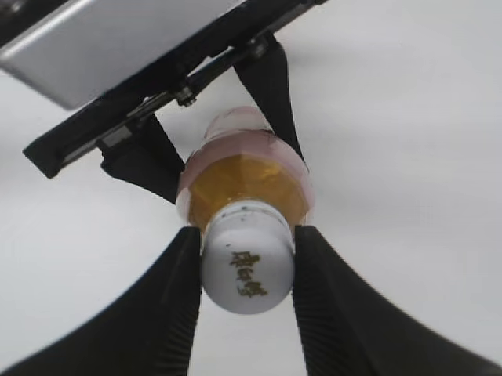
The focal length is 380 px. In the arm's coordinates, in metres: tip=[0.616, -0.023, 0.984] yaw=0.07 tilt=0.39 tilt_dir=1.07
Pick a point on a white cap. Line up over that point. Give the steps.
White cap: at (247, 266)
Where the gripper would land: (249, 254)
Error right in the picture ≈ -0.003 m
Error up in the picture ≈ 0.000 m
Picture right, in the arm's axes = (cos(yaw), sin(yaw)) = (cos(0.07), sin(0.07)) = (0.998, 0.070)
Picture up, in the arm's axes = (-sin(yaw), cos(yaw)) = (-0.070, 0.998)
Move = error right · picture right + error up · picture up = -0.003 · (0.998, 0.070) + 0.000 · (-0.070, 0.998) = (-0.003, 0.000) m
Goal = tip + move = (0.616, -0.023) + (-0.003, 0.000) = (0.613, -0.023) m
Length of the move = √((-0.003)² + 0.000²) = 0.003 m
Lined up before moving (within 0.02 m)? 0.003 < 0.02, so yes
